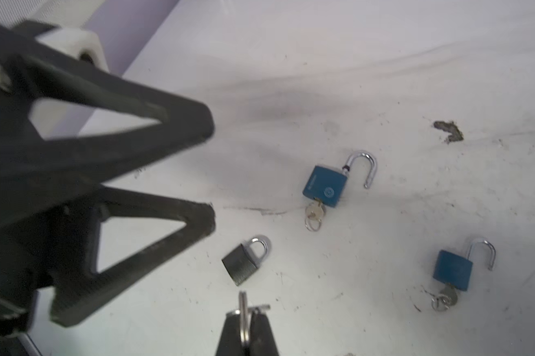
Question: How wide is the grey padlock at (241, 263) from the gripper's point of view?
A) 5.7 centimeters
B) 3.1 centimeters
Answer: B

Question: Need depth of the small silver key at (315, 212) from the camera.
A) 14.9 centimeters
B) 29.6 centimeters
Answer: B

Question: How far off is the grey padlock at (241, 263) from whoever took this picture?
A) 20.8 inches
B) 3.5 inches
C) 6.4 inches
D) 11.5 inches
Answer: D

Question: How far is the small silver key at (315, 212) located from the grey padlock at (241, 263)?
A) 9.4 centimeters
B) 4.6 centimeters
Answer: A

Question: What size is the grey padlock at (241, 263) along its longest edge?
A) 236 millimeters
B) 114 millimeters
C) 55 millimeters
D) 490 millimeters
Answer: C

